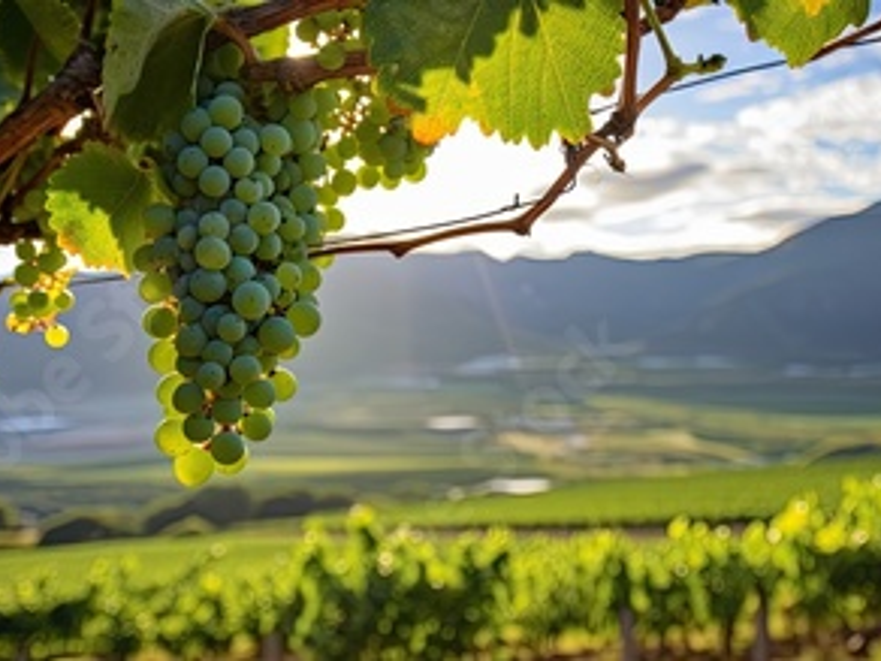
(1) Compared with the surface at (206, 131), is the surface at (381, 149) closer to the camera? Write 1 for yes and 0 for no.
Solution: 0
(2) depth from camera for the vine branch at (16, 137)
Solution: Maybe 99.8 cm.
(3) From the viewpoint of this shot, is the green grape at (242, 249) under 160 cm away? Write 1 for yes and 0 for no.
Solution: 1
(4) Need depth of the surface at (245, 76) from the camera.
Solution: The depth is 95.0 cm.
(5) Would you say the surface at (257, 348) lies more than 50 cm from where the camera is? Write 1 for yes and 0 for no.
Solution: 1
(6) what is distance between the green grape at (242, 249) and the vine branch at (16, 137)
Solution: About 15.4 cm, straight-line.
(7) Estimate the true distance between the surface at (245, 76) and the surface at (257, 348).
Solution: approx 12.6 cm
